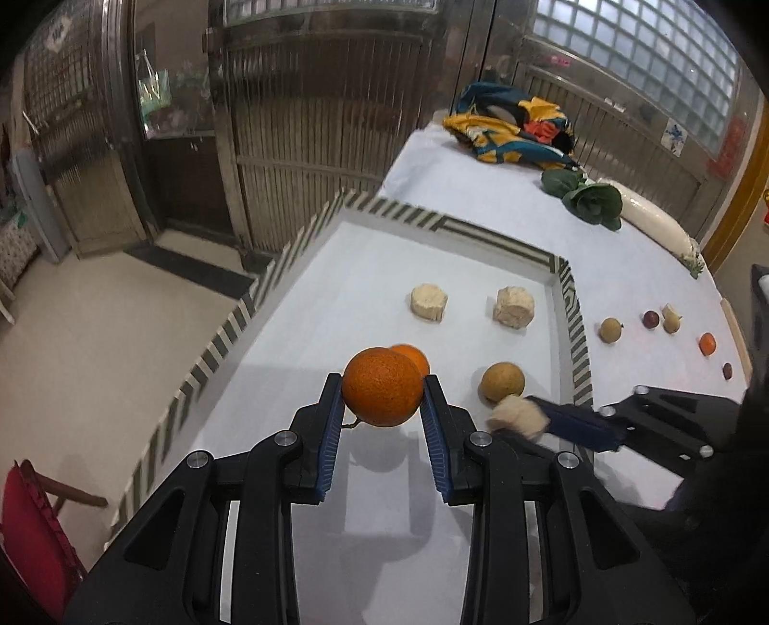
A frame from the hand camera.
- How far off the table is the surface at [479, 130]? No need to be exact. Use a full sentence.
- The surface at [479, 130] is 0.05m above the table.
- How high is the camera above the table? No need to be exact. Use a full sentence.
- The camera is 0.17m above the table.
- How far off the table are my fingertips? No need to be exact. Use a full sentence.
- The tool tip's height over the table is 0.04m.
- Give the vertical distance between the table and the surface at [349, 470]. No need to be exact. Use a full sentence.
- Measured up from the table, the surface at [349, 470] is at 0.00m.
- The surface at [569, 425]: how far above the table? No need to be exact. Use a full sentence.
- Measured up from the table, the surface at [569, 425] is at 0.05m.
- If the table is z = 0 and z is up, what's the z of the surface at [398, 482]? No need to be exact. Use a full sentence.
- Relative to the table, the height of the surface at [398, 482] is 0.00m.
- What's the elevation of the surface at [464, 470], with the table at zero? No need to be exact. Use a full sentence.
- Relative to the table, the height of the surface at [464, 470] is 0.09m.
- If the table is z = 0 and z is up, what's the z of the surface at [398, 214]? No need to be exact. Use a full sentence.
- Relative to the table, the height of the surface at [398, 214] is 0.02m.
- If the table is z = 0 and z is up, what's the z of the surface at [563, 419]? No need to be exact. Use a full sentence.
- Relative to the table, the height of the surface at [563, 419] is 0.05m.
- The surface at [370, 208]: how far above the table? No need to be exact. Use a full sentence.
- Relative to the table, the height of the surface at [370, 208] is 0.02m.
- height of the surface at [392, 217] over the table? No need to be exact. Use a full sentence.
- The surface at [392, 217] is 0.02m above the table.
